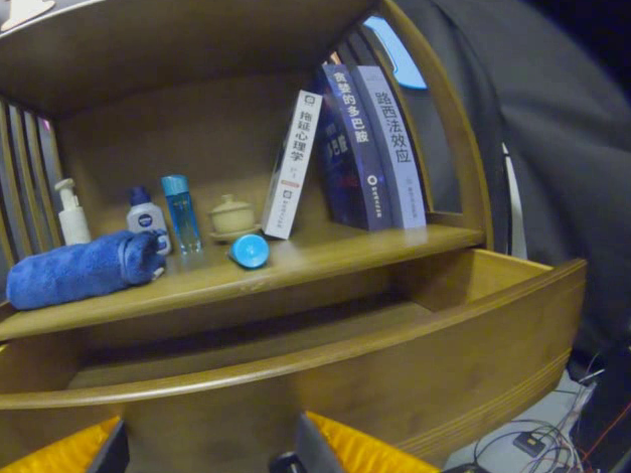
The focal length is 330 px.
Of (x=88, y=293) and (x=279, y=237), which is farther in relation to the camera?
(x=279, y=237)

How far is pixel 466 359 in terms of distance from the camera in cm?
16.1

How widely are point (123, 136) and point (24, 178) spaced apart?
0.22 metres

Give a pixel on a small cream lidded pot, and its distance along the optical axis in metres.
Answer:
[232, 216], 0.489 metres

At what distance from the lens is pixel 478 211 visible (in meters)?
0.33

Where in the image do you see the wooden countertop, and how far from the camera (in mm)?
(346, 259), 290 mm

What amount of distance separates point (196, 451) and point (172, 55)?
1.872 feet

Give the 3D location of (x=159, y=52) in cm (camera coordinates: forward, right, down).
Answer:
(39.5, -19.8, -34.2)

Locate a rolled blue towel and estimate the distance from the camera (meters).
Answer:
[85,269], 0.256 meters

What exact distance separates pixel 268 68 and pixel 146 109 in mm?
254

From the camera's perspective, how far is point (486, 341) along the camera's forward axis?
0.17 meters

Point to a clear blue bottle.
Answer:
(182,213)

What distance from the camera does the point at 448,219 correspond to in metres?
0.39

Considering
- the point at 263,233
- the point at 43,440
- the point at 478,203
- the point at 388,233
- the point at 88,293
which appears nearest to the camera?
the point at 43,440

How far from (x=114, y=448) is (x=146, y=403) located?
2.9 cm

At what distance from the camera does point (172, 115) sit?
54.8 centimetres

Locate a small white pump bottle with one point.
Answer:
(71,213)

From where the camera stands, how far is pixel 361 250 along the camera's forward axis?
1.053 feet

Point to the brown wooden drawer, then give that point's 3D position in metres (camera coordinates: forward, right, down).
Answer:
(266, 395), at (0.125, -0.018, 0.077)

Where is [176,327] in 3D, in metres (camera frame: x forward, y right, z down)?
(0.415, -0.192, 0.145)

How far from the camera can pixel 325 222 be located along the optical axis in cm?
58.0

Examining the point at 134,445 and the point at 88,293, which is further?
the point at 88,293

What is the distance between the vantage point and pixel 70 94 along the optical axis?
40.4 cm
